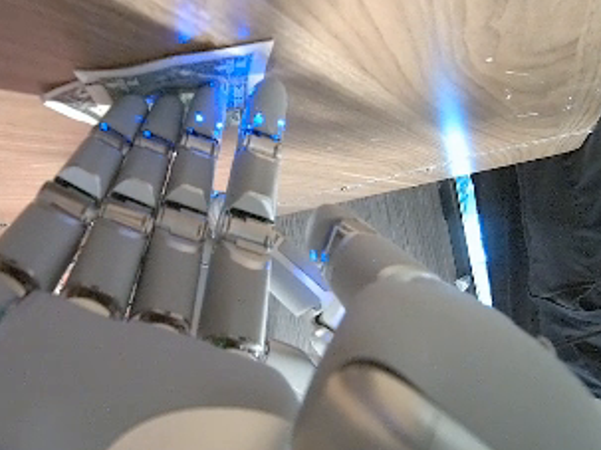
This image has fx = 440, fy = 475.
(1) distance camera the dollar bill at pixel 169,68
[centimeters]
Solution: 12.6cm
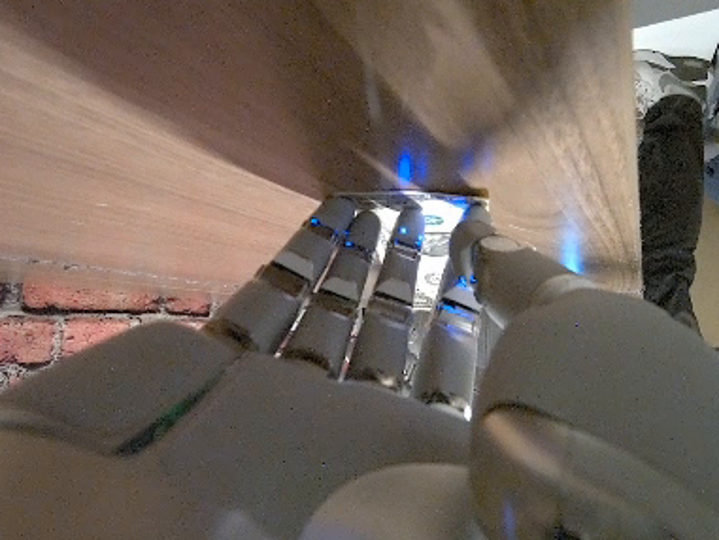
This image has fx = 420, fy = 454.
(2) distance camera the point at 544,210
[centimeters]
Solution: 18.1cm
